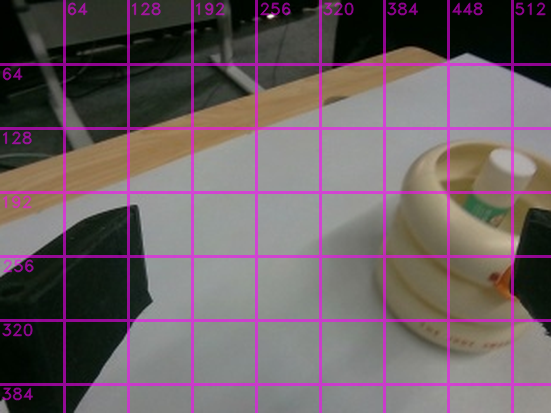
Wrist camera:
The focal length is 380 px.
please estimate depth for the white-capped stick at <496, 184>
20.3 cm
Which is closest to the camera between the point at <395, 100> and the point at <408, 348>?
the point at <408, 348>
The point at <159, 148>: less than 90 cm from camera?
yes
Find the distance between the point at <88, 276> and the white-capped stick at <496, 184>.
21.0 cm
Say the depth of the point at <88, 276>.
6.3 cm
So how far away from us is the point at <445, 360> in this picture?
22.3 cm
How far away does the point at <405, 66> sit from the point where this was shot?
56.0 cm
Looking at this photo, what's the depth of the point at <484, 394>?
20.8 cm
